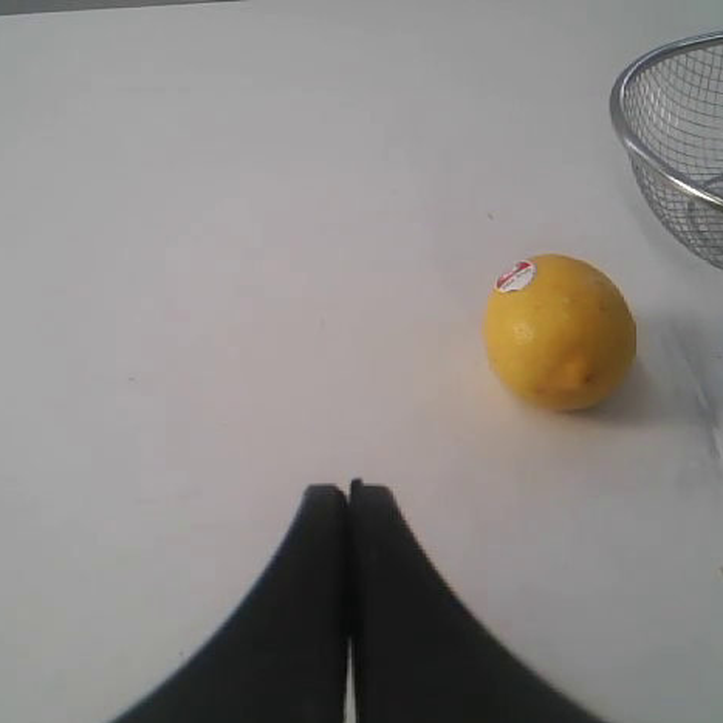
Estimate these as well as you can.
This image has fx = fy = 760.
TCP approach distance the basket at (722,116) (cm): 33.9
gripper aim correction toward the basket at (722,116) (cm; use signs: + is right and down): 21.0, -3.7
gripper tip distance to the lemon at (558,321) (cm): 17.1
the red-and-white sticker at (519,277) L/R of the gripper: right
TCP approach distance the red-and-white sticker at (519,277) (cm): 17.5
